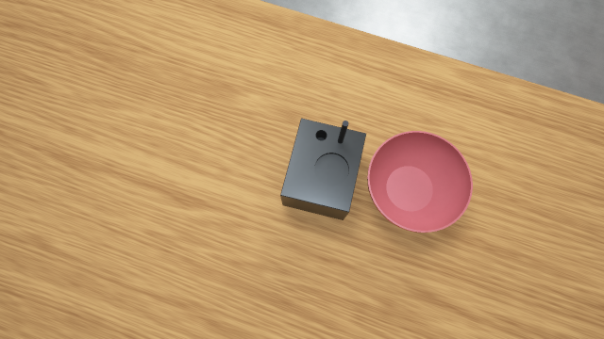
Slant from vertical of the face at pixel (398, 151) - 39°
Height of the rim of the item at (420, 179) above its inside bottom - 35 millimeters
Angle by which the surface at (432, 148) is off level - 60°
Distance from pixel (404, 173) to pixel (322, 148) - 96 millimeters
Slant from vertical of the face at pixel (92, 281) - 90°
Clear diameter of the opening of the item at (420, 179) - 89 millimeters
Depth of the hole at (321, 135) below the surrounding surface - 19 millimeters
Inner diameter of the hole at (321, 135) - 10 millimeters
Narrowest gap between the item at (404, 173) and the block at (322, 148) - 9 millimeters
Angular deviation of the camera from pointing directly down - 15°
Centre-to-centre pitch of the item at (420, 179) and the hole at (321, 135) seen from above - 95 millimeters
